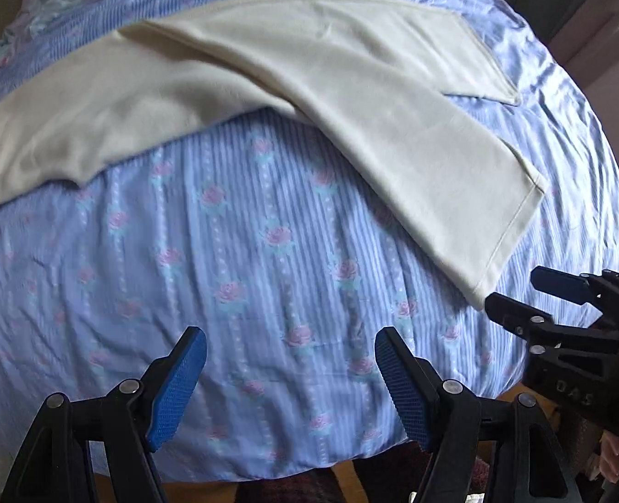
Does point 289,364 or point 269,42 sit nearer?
point 289,364

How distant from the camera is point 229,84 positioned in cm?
23.0

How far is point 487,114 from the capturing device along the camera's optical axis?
0.982 ft

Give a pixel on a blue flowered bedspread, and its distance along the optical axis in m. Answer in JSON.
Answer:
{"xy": [225, 267], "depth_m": 0.234}

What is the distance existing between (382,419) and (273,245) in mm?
205

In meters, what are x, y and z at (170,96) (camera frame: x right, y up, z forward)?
(-0.138, 0.160, 0.230)

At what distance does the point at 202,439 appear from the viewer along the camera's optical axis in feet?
0.707

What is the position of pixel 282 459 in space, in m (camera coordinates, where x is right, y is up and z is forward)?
(-0.024, -0.213, 0.230)

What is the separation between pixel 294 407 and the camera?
0.747ft

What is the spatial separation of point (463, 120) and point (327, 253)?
0.756ft

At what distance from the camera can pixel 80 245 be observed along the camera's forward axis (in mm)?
220

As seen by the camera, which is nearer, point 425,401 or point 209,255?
point 425,401

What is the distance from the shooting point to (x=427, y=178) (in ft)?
0.854

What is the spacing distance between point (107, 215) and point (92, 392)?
0.187 meters

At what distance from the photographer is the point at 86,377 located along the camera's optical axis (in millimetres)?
200

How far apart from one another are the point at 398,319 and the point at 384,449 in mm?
168

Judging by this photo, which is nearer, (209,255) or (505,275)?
(209,255)

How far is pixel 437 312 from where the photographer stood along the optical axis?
25.2 cm
